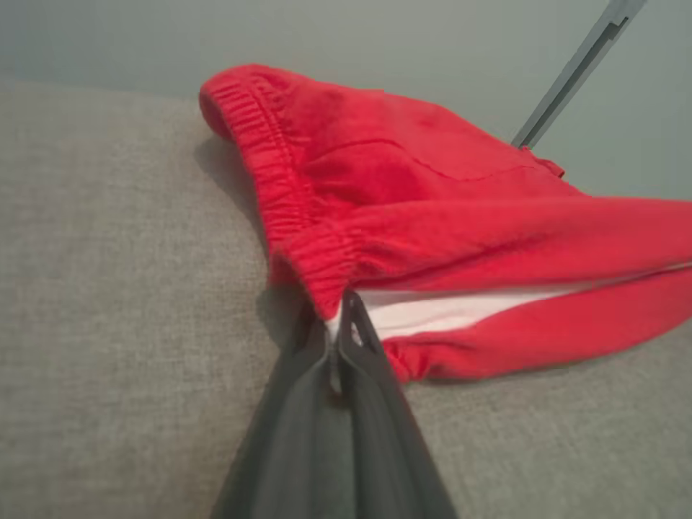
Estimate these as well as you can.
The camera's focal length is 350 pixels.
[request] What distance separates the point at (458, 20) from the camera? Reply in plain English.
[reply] Roughly 46.3 cm from the viewpoint.
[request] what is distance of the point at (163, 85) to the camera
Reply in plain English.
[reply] I'd estimate 40.3 cm.
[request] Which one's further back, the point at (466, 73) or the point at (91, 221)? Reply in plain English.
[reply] Farther: the point at (466, 73)
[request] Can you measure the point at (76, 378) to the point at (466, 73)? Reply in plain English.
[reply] About 58.4 cm.
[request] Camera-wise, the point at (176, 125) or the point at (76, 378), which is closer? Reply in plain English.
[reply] It looks like the point at (76, 378) is nearer.
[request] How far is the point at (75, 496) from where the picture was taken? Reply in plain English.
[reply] Maybe 6.2 cm.
